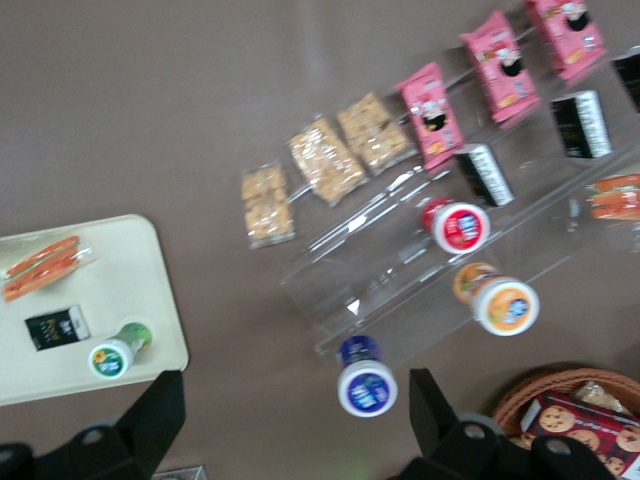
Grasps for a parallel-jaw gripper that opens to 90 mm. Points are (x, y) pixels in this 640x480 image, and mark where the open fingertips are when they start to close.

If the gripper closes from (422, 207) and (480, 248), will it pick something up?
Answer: No

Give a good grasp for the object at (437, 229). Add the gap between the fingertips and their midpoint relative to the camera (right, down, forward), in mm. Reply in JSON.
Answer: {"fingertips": [[417, 235], [489, 218]], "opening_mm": 84, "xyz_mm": [147, -15, 440]}

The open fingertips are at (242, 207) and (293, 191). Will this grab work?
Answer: Yes

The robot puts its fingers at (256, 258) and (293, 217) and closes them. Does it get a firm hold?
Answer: No

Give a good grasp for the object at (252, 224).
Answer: [[243, 209], [295, 202]]

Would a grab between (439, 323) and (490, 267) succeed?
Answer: No

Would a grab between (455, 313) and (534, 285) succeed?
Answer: Yes

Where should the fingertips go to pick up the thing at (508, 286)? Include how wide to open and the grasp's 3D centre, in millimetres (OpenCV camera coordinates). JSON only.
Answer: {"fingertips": [[470, 327], [520, 269]], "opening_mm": 77, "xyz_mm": [174, 60, 393]}

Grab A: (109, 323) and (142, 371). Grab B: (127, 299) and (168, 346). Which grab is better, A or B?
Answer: A

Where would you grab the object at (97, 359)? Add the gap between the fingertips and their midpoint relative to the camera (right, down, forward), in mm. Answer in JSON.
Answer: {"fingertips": [[100, 334], [137, 369]], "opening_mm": 74, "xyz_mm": [-300, 163, 558]}

